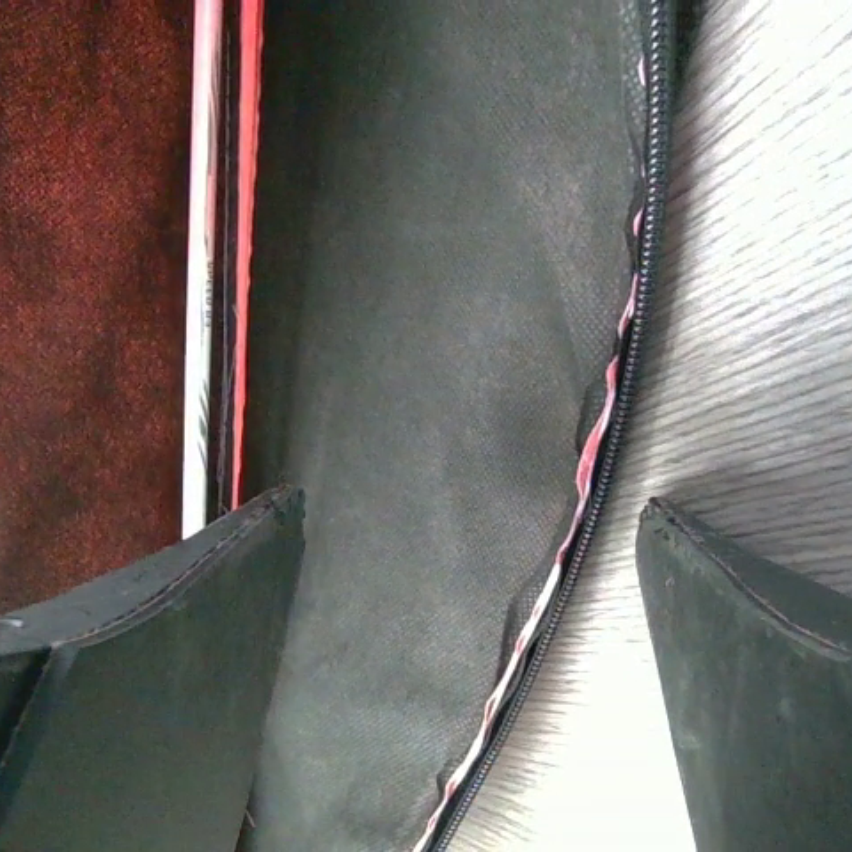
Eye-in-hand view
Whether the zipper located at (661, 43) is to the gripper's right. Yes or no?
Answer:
yes
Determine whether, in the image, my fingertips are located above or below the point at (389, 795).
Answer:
above
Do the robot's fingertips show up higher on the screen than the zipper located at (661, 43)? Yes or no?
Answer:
no
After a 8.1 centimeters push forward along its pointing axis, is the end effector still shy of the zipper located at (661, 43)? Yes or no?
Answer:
no
